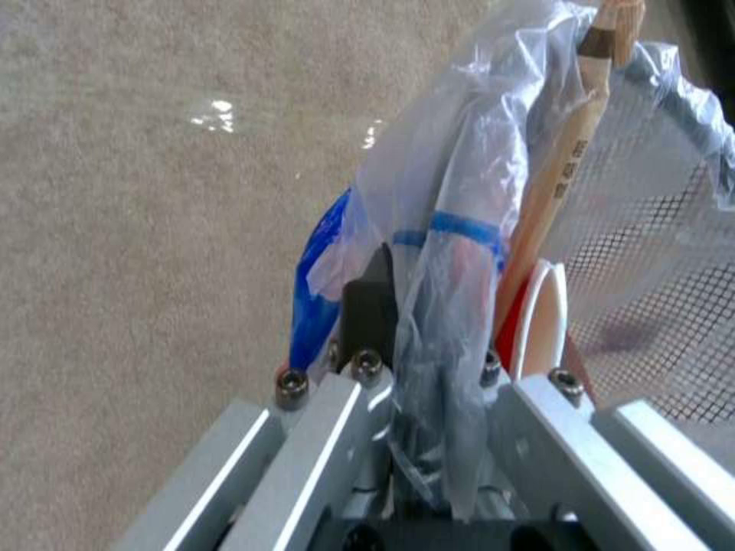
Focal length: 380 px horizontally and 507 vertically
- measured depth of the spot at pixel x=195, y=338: 398 mm
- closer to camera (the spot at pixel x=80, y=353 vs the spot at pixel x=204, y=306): The spot at pixel x=80, y=353
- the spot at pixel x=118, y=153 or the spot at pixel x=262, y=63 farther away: The spot at pixel x=262, y=63
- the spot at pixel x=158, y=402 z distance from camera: 368 mm
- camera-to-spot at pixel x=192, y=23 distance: 471 mm
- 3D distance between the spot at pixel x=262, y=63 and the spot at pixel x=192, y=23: 91 mm
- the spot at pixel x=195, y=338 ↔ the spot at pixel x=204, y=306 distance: 28 mm
